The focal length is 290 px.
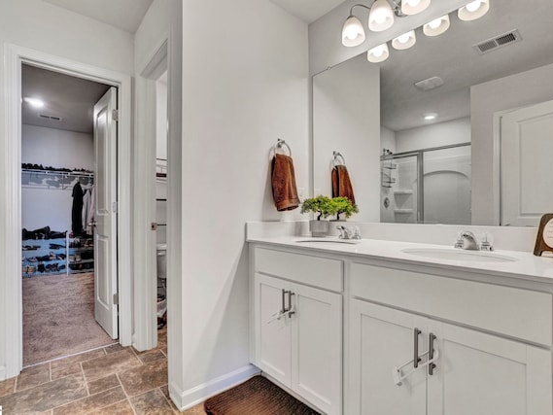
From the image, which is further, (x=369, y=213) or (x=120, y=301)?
(x=120, y=301)

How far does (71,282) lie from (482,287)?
201 inches

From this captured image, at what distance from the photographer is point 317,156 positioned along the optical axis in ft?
7.33

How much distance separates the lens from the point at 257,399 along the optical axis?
5.26 ft

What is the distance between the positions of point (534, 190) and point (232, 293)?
1614 mm

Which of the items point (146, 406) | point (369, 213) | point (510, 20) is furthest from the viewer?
point (369, 213)

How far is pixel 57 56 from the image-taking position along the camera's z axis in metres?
2.10

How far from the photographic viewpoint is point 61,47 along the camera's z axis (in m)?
2.13

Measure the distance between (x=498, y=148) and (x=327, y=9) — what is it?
1.52 m

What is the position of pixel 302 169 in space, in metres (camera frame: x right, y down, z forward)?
(0.20, -0.29, 2.22)

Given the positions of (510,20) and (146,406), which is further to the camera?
(146,406)

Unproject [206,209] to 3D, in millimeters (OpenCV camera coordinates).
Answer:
(-393, 11, 1673)

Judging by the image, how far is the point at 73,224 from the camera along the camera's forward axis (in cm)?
522

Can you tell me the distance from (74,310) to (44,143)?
356 centimetres

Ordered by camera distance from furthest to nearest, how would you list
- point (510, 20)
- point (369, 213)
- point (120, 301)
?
point (120, 301) > point (369, 213) > point (510, 20)

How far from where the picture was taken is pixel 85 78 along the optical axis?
2250mm

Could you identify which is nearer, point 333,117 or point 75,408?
point 75,408

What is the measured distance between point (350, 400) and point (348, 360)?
170 millimetres

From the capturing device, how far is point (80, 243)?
5.24 m

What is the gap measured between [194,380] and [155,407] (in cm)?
24

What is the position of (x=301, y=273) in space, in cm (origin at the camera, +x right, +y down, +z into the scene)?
(13, 34, 149)

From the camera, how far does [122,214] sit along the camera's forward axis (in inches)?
92.2

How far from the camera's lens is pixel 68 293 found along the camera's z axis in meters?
3.80
